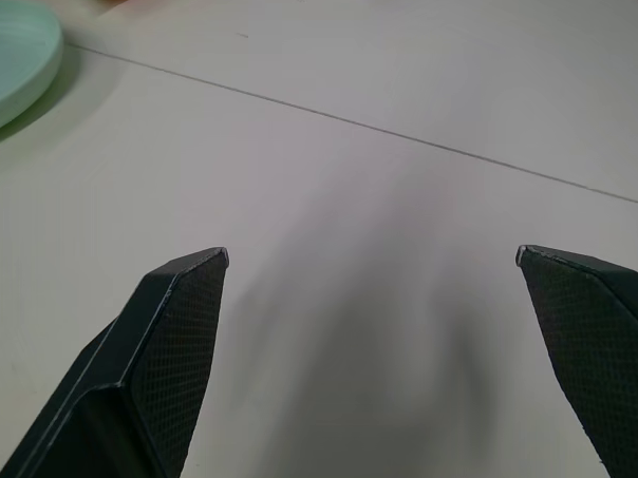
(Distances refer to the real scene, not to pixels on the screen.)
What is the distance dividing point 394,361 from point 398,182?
10.2 cm

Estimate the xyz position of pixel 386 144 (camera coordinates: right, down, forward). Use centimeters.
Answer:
(3.9, -5.5, 24.3)

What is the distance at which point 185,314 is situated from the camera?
2.95 inches

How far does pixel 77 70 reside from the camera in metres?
0.285

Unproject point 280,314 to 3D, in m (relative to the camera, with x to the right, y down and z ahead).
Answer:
(-0.016, 0.031, 0.170)

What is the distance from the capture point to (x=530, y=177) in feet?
0.758

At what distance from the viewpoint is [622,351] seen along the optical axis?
68mm

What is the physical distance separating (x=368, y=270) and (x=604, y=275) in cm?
11.6

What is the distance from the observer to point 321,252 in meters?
0.192

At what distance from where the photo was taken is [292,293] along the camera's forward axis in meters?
0.177

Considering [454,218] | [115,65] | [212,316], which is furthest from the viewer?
[115,65]

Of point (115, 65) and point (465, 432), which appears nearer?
point (465, 432)

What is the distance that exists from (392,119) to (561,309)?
7.53 inches

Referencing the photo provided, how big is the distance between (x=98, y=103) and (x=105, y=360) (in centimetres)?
25.5

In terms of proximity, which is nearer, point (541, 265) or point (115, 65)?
point (541, 265)

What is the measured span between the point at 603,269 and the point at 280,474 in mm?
109

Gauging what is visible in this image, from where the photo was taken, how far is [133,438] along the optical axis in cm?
6.0

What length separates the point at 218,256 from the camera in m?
0.097

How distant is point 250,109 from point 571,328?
225 mm

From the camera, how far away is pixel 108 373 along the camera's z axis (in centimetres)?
5.7

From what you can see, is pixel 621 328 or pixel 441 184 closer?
pixel 621 328

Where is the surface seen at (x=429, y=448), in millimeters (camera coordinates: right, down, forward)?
(37, 71, 141)

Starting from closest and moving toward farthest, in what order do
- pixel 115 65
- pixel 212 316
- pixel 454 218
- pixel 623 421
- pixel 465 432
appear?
pixel 623 421
pixel 212 316
pixel 465 432
pixel 454 218
pixel 115 65
